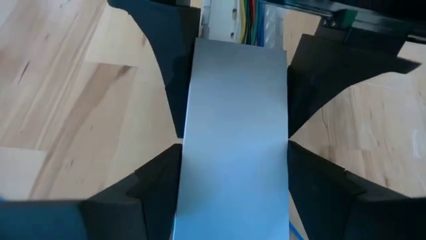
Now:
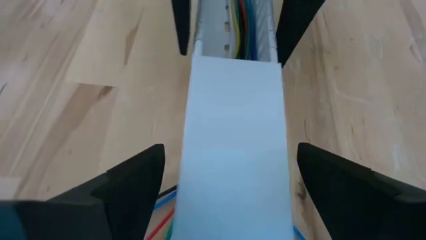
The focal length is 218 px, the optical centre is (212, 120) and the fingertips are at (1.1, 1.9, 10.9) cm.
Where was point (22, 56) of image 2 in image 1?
[43, 35]
